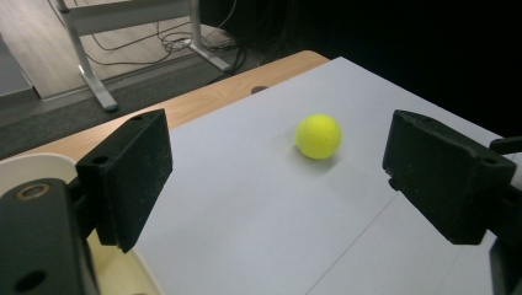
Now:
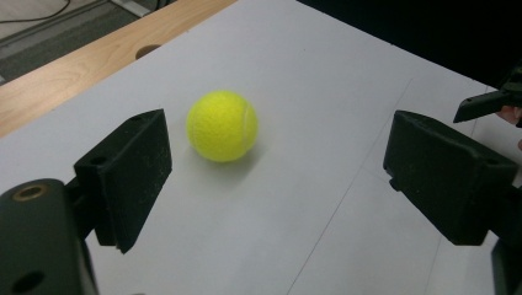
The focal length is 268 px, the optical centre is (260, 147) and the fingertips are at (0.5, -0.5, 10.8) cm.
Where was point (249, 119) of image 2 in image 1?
[338, 132]
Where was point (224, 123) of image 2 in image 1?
[324, 130]
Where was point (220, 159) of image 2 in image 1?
[315, 156]
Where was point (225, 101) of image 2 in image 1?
[326, 118]
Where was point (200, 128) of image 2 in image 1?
[308, 132]
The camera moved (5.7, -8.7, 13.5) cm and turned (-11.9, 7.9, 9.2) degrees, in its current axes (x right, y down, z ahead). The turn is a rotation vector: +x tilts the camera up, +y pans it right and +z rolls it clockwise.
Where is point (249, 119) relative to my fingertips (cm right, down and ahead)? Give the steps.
In image 1: (338, 132)
Lens distortion: small
Without the rotation = (338, 132) rotated by (11.9, -7.9, -9.2) degrees = (294, 66)
Parallax in y = 66 - 119 = -53 px
Pixels from centre = 66 - 147 = -81 px
Depth = (focal length * move down - pixels from centre * move ahead) / parallax = (268 * (-8.7) - (-81) * 13.5) / (-53) = (-2331.6 - (-1093.5)) / (-53) = -1238.1 / (-53) = 23.4 cm
Right of the camera = (x - centre x) * depth / focal length = (249 - 260) * 23.4 / 268 = -1.0 cm
Down from the camera = (y - centre y) * depth / focal length = (119 - 147) * 23.4 / 268 = -2.4 cm
From the fingertips = (right, down, depth) - fingertips = (-1.0, -2.4, 23.4) - (0.5, -0.5, 10.8) = (-1.5, -1.9, 12.6) cm
If I closed now, would that point be between the fingertips? no
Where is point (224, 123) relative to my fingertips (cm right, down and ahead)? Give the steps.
In image 1: (324, 130)
Lens distortion: small
Without the rotation = (324, 130) rotated by (11.9, -7.9, -9.2) degrees = (280, 66)
Parallax in y = 66 - 123 = -57 px
Pixels from centre = 66 - 147 = -81 px
Depth = (focal length * move down - pixels from centre * move ahead) / parallax = (268 * (-8.7) - (-81) * 13.5) / (-57) = (-2331.6 - (-1093.5)) / (-57) = -1238.1 / (-57) = 21.7 cm
Right of the camera = (x - centre x) * depth / focal length = (224 - 260) * 21.7 / 268 = -2.9 cm
Down from the camera = (y - centre y) * depth / focal length = (123 - 147) * 21.7 / 268 = -1.9 cm
From the fingertips = (right, down, depth) - fingertips = (-2.9, -1.9, 21.7) - (0.5, -0.5, 10.8) = (-3.4, -1.4, 10.9) cm
If I closed now, would that point be between the fingertips? no
